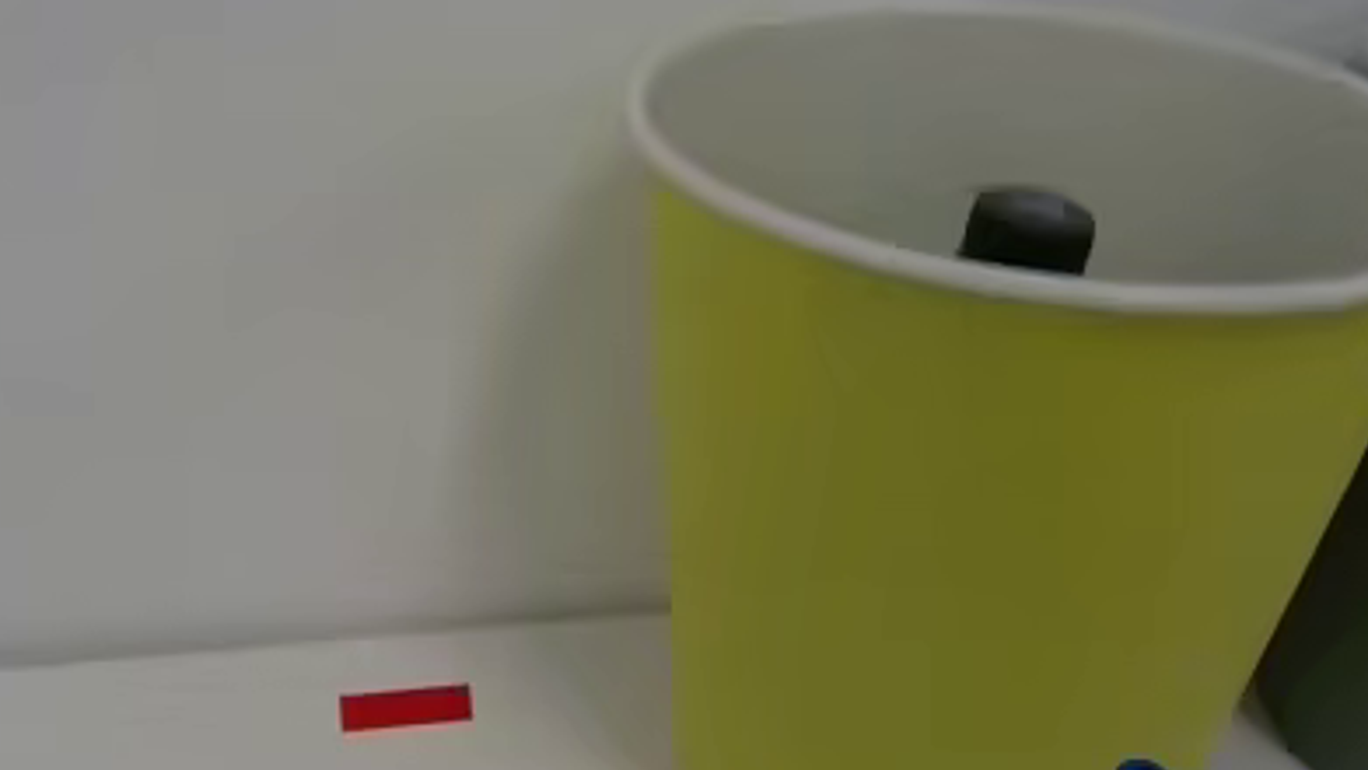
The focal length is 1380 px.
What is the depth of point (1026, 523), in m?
0.299
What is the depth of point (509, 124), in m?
0.423
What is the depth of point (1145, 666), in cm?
33.2
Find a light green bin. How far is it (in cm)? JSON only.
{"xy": [984, 589], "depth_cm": 31.4}
